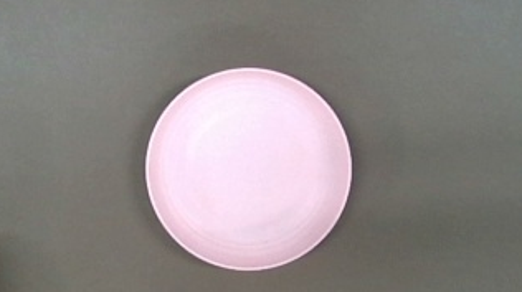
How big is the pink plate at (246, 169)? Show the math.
Real size: about 20.2 cm
Edges: (146, 169), (351, 169)
Apparent size = 351 - 146 = 205 px
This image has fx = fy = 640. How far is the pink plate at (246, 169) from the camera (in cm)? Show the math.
Depth = focal length * real size / apparent size = 640 * 20.2 / 205 = 63.1 cm
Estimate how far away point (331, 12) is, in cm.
63.1
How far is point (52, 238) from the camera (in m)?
0.66
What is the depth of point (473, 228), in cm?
66.1
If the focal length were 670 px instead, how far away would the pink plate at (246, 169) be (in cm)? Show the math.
Depth = focal length * real size / apparent size = 670 * 20.2 / 205 = 66.0 cm
